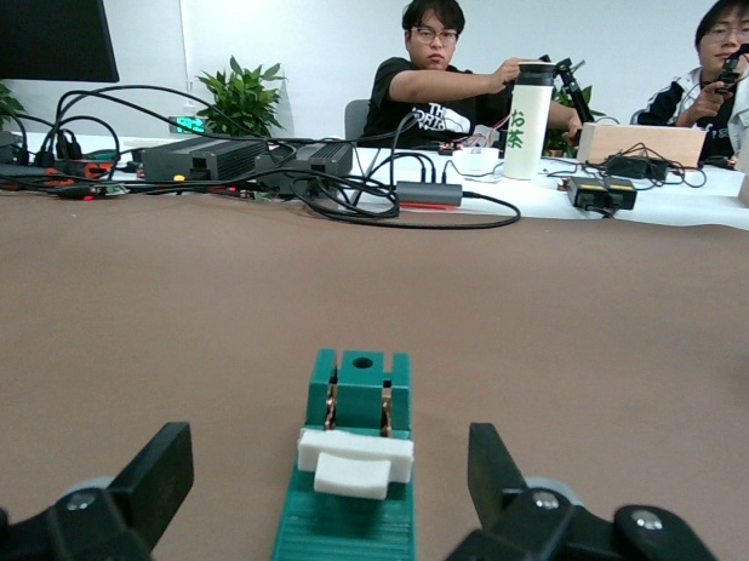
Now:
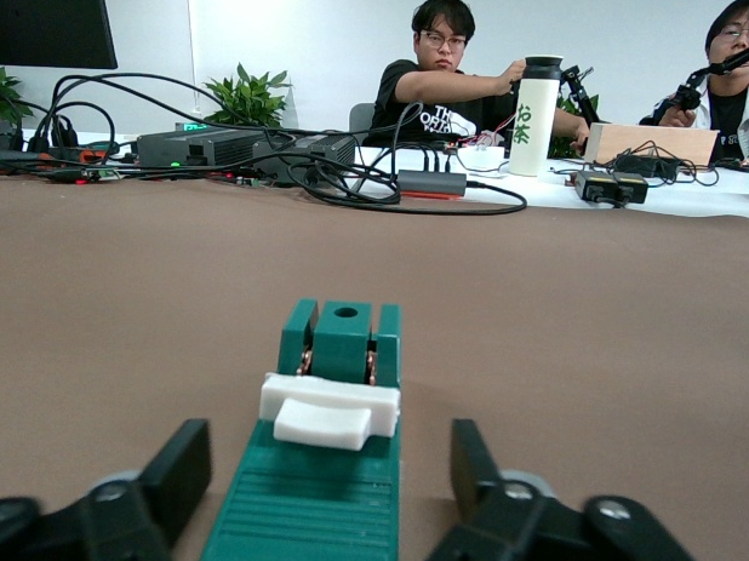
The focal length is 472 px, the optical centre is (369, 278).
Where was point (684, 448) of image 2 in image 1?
[657, 473]
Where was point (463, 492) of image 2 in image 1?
on the gripper
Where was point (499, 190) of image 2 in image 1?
[494, 200]
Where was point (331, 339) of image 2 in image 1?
[351, 391]
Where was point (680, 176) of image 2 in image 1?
[669, 177]
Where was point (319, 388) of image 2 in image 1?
[347, 442]
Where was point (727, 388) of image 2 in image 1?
[698, 412]
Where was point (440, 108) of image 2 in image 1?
[434, 105]
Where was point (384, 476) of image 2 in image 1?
[403, 516]
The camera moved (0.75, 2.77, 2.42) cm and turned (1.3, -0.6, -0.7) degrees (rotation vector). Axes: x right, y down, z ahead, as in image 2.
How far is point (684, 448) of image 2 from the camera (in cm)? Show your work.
In image 1: (657, 473)
Lens distortion: small
With the camera's turn undone = (657, 473) rotated by (-1.3, 0.6, 0.7) degrees = (664, 491)
Shift in y = 491 − 448 = 43 px
Pixels from centre = 491 − 278 = 213 px
Depth = (focal length × move down − pixels from centre × move ahead) ÷ shift = (472 × 2.77 − 213 × 2.42) ÷ 43 = (1307.44 − 515.46) ÷ 43 = 791.98 ÷ 43 = 18.4 cm
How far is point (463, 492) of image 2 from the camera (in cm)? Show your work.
In image 1: it moves with the camera, so can't triangulate
Depth ≈ 13.2 cm
